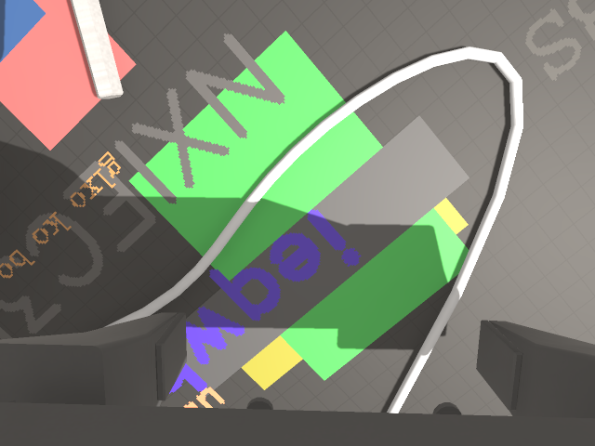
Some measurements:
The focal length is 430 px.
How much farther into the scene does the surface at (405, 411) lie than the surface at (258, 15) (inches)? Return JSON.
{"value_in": 1.1}
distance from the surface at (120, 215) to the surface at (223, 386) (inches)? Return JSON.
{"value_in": 2.8}
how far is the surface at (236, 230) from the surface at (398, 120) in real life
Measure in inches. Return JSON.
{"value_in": 2.5}
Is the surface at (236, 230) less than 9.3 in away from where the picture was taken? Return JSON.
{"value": true}
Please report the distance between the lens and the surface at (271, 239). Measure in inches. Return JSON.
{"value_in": 5.6}
